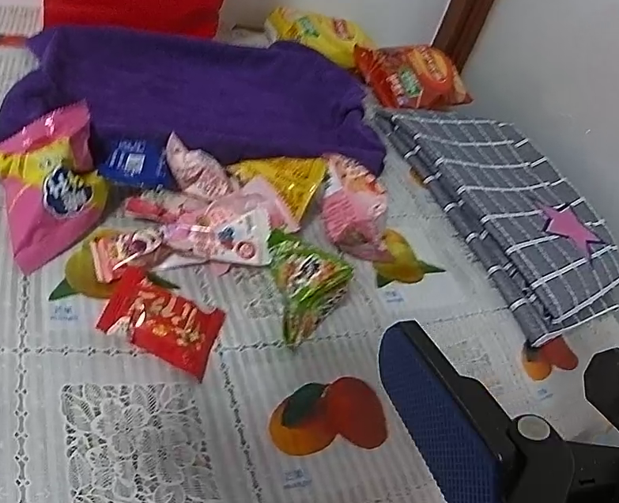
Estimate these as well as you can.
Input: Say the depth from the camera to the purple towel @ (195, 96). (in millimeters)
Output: Roughly 492 millimeters.
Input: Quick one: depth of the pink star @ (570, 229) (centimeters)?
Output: Roughly 53.8 centimeters.
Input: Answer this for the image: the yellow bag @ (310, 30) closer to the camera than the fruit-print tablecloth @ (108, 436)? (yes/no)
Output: No.
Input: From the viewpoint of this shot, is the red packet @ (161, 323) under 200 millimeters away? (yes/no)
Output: No.
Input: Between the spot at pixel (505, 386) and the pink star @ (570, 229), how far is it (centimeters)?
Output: Approximately 26.1 centimeters.
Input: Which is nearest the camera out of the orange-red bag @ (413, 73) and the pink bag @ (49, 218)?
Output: the pink bag
